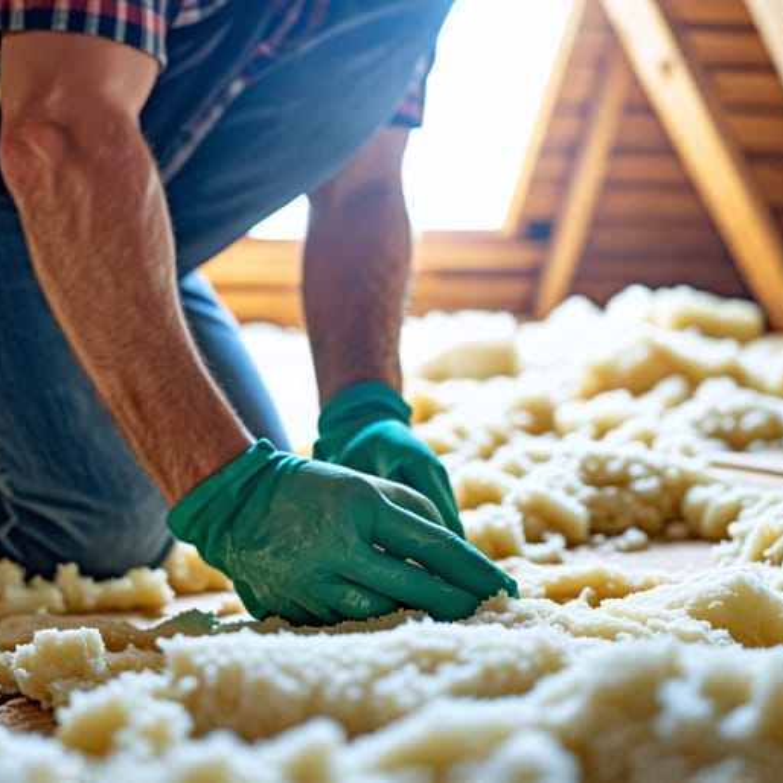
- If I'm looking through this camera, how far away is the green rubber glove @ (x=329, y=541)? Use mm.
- approx. 1045 millimeters
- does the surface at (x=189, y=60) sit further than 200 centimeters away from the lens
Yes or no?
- no
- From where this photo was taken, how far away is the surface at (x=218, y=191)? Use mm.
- approx. 1523 millimeters
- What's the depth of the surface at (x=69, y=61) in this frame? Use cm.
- approx. 117.4 centimeters
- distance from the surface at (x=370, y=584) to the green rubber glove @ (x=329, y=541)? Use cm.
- approx. 3.7 centimeters
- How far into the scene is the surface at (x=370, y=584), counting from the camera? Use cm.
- approx. 104.5 centimeters
